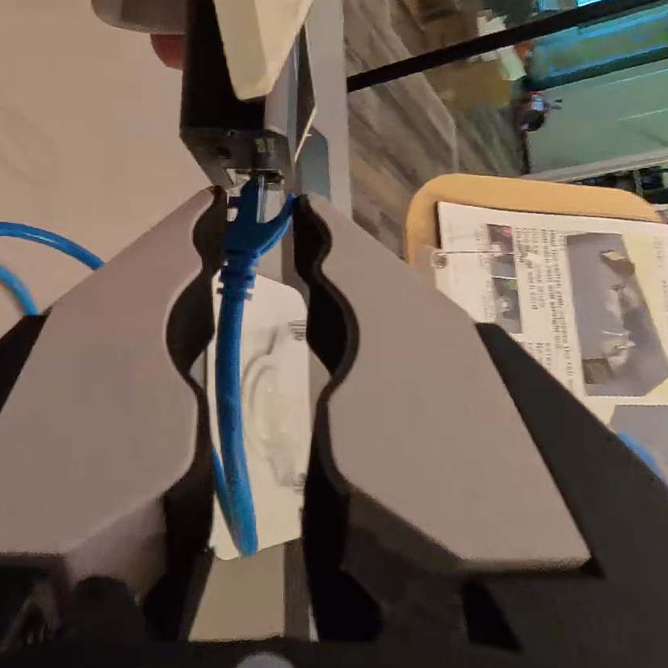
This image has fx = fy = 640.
lens-to-surface at (36, 478) distance:
70 millimeters
the surface at (458, 542) z-depth:
70 millimeters
the surface at (173, 142) rearward offset from the surface at (95, 505):
400 millimeters
point-to-point distance the surface at (168, 353)–the surface at (438, 348):
38 millimeters
the surface at (168, 353) camera distance:
87 millimeters
the surface at (5, 439) camera distance:
73 millimeters
